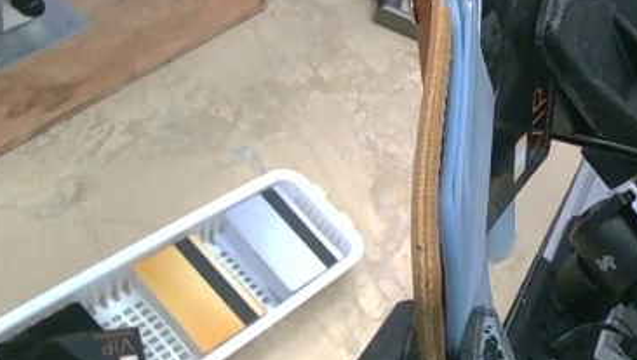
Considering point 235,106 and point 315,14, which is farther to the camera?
point 315,14

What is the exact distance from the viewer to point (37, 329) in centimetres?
53.7

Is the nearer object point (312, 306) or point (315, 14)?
point (312, 306)

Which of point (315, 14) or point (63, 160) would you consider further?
point (315, 14)

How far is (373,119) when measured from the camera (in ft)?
2.55

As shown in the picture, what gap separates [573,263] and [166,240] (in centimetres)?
34.0

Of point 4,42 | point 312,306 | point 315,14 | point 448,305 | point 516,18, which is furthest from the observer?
point 315,14

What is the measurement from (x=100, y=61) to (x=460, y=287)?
2.132 ft

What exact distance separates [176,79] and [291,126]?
0.367ft

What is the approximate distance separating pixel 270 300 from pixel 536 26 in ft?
1.46

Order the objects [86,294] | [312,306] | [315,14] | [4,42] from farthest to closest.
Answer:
[315,14] → [4,42] → [312,306] → [86,294]

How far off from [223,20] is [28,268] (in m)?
0.32

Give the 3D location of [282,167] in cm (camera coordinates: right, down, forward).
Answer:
(-2.9, -1.1, 71.0)

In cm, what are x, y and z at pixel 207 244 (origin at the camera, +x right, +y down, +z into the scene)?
(-8.1, 5.0, 61.2)

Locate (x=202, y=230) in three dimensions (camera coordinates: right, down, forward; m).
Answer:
(-0.085, 0.039, 0.615)

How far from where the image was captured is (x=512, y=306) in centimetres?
68.0

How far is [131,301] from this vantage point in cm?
59.2

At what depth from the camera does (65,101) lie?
26.98 inches

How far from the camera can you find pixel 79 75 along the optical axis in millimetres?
705

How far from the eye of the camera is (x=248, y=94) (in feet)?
2.47

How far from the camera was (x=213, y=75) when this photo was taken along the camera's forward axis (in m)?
0.76

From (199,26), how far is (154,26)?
0.138 feet

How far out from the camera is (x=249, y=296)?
59.0 cm
